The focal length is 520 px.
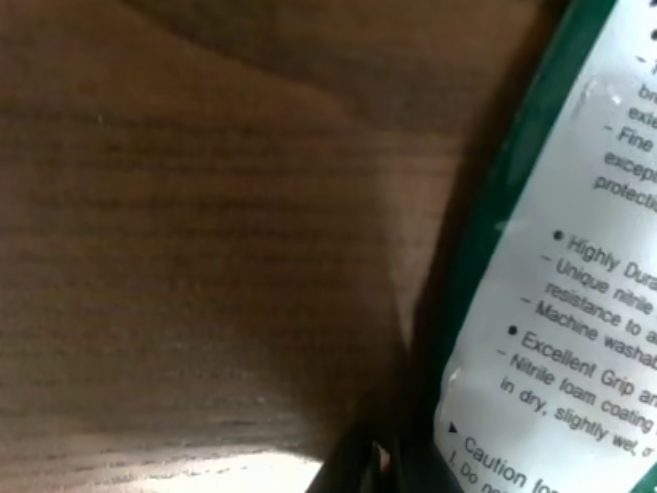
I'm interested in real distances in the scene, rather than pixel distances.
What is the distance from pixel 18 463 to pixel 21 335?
0.072 ft

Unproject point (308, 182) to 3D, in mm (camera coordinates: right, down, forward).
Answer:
(-3, -9, 77)

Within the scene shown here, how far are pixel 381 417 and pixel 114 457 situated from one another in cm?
4.5

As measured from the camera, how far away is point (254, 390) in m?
0.087

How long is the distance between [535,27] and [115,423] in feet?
0.295

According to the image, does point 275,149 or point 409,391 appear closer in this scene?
point 275,149

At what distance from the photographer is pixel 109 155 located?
0.071 metres

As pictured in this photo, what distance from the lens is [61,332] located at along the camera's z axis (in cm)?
7.8

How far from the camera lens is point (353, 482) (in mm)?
68

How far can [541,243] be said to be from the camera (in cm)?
7.8

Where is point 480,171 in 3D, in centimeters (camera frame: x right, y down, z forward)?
(2.5, -1.2, 8.3)

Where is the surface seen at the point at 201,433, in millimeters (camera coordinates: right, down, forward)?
(-21, 31, 88)

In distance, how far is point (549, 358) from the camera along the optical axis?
81 mm

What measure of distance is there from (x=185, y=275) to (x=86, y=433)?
3.1 centimetres

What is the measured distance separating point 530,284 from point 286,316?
3.9 cm

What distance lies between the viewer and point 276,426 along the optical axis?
0.091 meters

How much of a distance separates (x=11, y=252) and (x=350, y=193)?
0.047m

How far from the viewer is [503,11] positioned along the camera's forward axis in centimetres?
7.5

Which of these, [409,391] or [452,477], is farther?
[409,391]

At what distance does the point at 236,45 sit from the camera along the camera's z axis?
0.226ft
